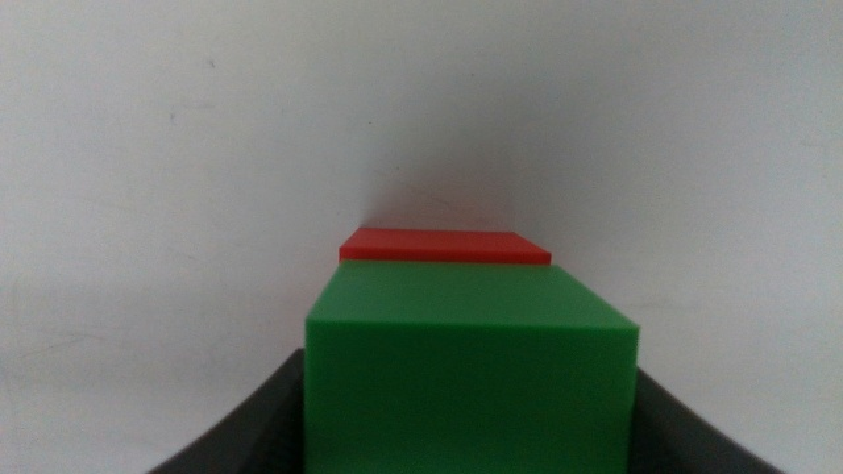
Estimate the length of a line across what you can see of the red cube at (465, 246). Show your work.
Physical size: about 5.8 cm
Endpoints: (343, 244), (542, 248)
Size in pixels = sqrt((542 - 343)^2 + (248 - 244)^2) = 199 px
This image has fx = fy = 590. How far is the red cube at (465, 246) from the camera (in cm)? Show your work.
Depth = focal length * physical size / size in pixels = 590 * 5.8 / 199 = 17.2 cm
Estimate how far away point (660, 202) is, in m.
0.189
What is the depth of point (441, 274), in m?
0.148
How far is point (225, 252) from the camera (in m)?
0.185
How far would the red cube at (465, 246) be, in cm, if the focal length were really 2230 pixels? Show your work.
Depth = focal length * physical size / size in pixels = 2230 * 5.8 / 199 = 65.0 cm
